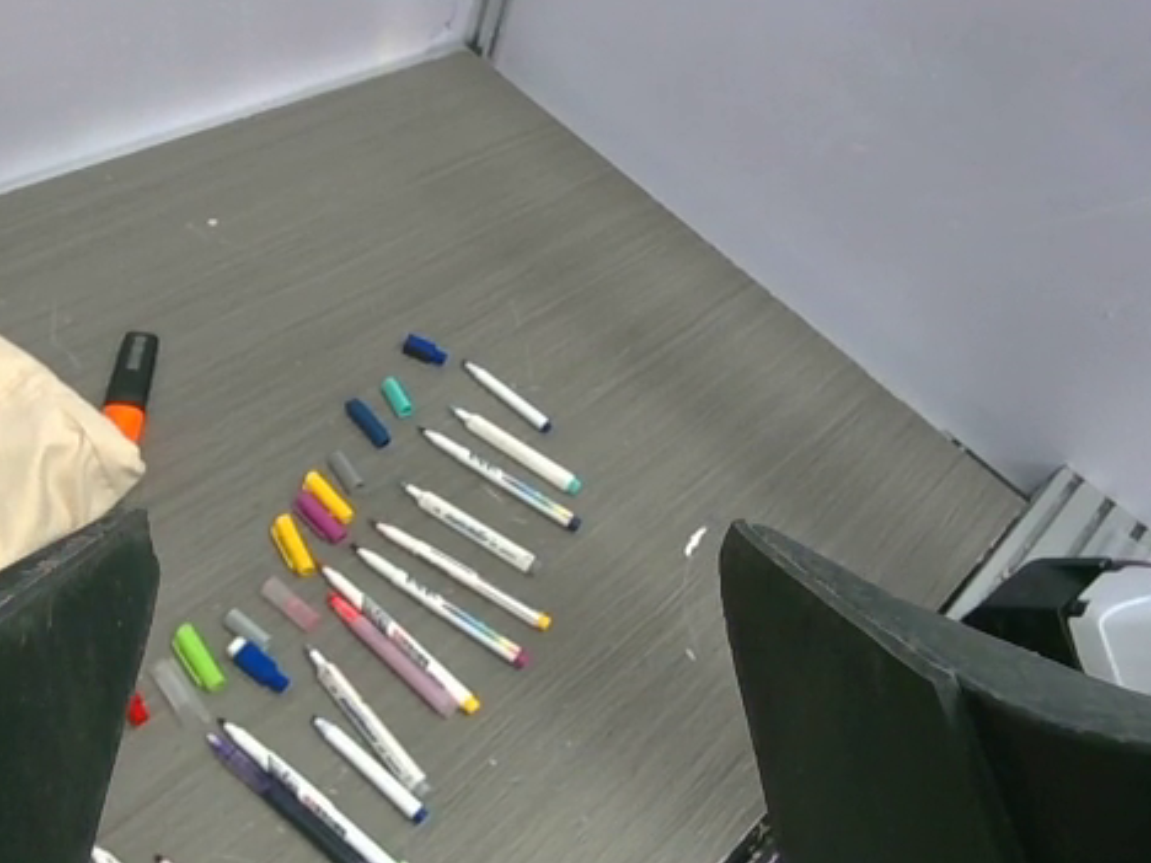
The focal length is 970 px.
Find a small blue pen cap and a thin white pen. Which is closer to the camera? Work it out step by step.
Small blue pen cap: at (257, 665), depth ≈ 56.1 cm
Thin white pen: at (392, 532), depth ≈ 64.2 cm
Comparison: 56.1 < 64.2
Answer: small blue pen cap
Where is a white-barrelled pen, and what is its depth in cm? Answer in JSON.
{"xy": [355, 753], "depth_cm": 54.6}
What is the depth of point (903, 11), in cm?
76.0
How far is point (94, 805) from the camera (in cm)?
12.4
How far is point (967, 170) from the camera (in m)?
0.78
